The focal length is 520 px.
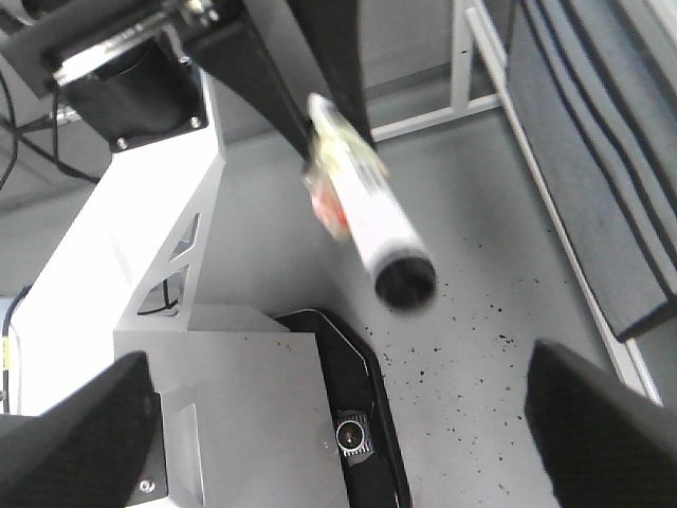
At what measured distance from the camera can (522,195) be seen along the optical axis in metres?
1.149

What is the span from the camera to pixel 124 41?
0.526 feet

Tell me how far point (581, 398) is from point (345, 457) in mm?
856

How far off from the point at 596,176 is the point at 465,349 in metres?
0.592

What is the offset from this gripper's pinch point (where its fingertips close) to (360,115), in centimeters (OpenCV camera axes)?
(0.5, -7.7, 6.7)

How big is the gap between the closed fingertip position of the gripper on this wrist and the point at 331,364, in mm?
873

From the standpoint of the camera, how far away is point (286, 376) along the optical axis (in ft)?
2.563

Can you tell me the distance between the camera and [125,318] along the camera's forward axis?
19.58 inches

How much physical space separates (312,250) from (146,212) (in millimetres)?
739

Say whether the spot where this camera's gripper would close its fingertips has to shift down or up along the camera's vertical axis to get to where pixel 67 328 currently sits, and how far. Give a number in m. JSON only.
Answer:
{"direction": "down", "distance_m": 0.051}

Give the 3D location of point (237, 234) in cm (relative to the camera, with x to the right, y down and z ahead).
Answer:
(-25.6, -2.1, 125.9)

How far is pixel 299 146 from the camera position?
185mm

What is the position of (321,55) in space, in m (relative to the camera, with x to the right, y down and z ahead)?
(-0.007, -0.060, 0.166)

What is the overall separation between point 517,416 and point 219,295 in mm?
690

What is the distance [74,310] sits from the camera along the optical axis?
0.504m

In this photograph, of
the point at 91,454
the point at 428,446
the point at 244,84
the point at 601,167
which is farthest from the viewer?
the point at 428,446

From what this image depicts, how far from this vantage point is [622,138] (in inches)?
18.46

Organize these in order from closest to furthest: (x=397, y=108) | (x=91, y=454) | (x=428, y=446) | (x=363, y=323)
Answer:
(x=91, y=454) → (x=428, y=446) → (x=363, y=323) → (x=397, y=108)

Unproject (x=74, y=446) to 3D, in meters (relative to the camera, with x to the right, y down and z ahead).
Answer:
(-0.043, 0.032, 0.083)

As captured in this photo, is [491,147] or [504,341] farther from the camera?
[491,147]

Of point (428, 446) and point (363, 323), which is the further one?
point (363, 323)

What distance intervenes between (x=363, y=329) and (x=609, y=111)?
73.5 centimetres

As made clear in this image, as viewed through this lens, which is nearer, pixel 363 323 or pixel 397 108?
pixel 363 323

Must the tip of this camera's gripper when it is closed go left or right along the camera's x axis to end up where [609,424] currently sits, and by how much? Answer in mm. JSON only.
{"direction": "right", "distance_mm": 43}

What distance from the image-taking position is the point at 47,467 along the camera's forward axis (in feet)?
0.248

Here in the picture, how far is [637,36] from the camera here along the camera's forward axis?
1.371 ft

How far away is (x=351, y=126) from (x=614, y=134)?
390 mm
